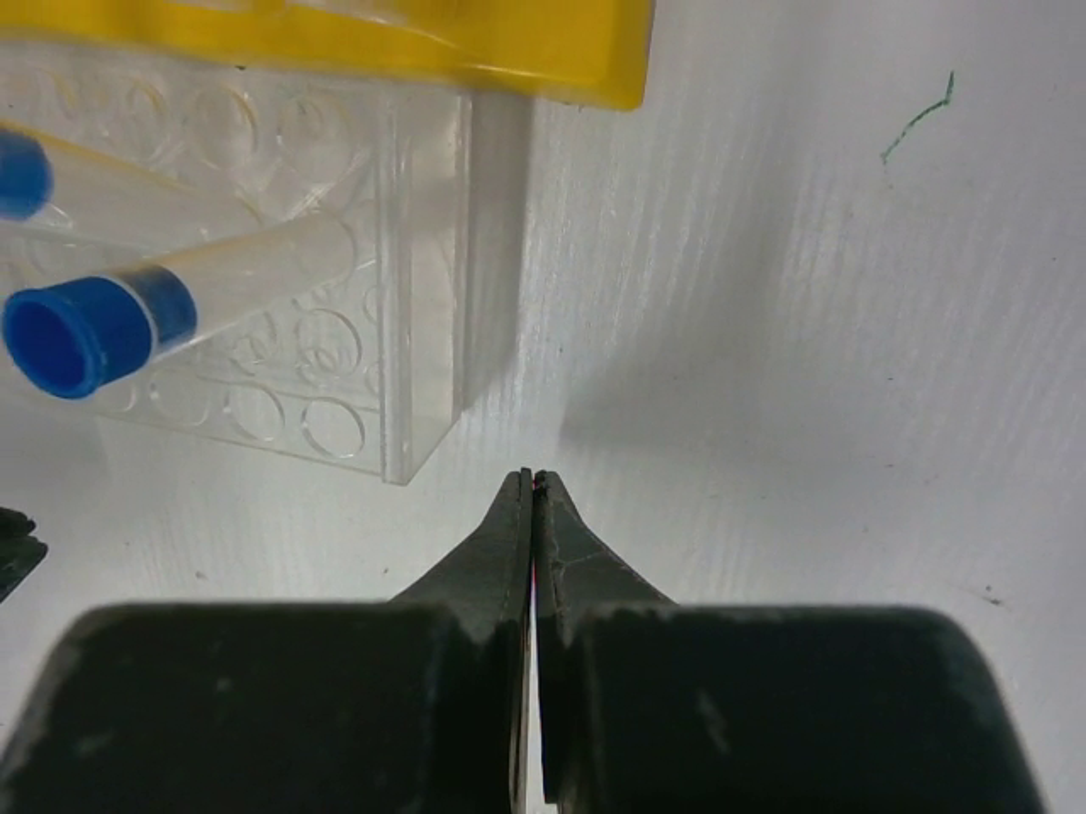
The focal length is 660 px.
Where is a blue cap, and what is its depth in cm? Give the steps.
Pixel: (77, 334)
Opposite edges: (16, 364), (137, 299)
Size in the image = √((137 - 16)² + (364 - 299)²) = 137 px
True size ≈ 1.5 cm
Depth = focal length · true size / size in the image = 660 · 1.5 / 137 = 7.2 cm
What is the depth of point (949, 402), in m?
0.139
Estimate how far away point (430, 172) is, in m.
0.143
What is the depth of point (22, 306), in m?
0.072
